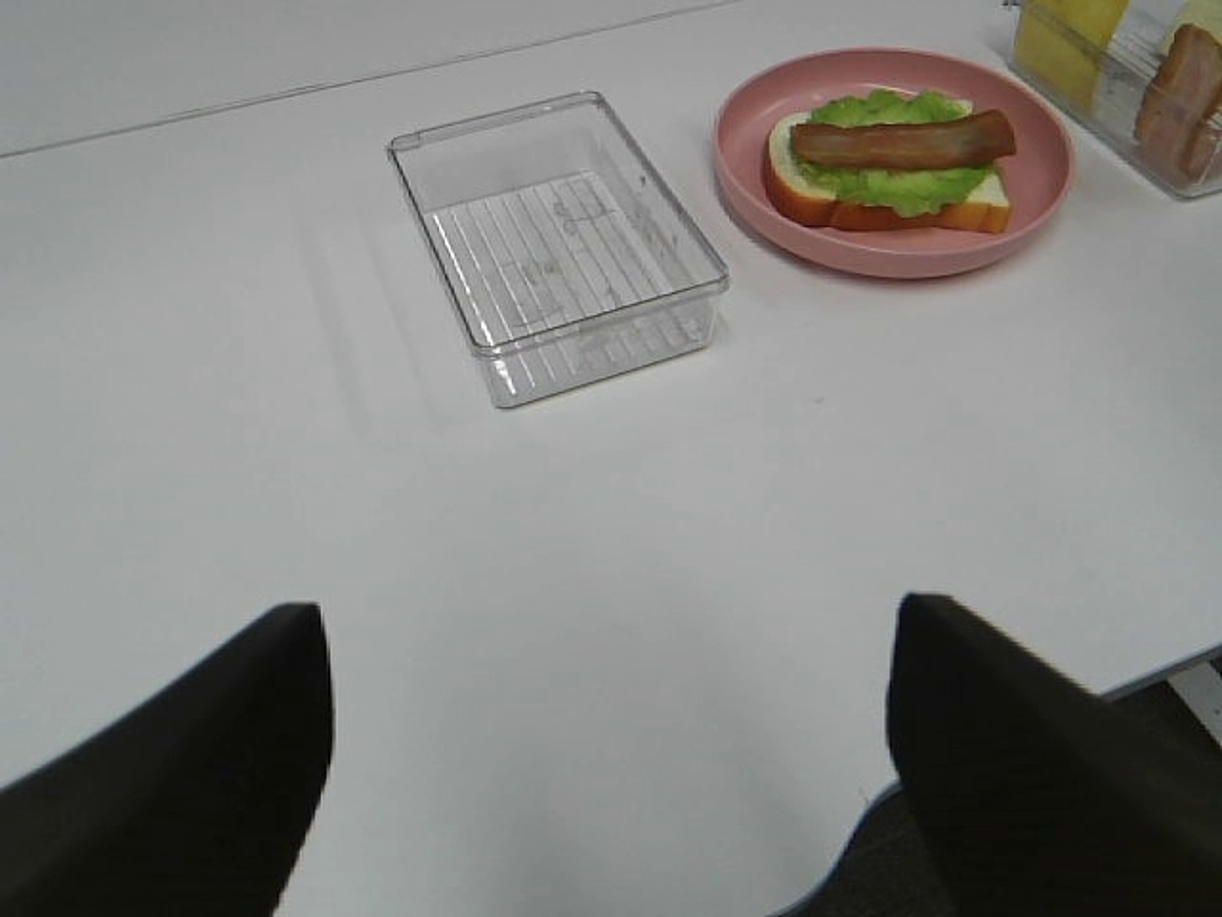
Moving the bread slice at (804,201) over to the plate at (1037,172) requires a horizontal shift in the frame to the right.
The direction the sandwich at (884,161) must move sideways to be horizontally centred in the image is left.
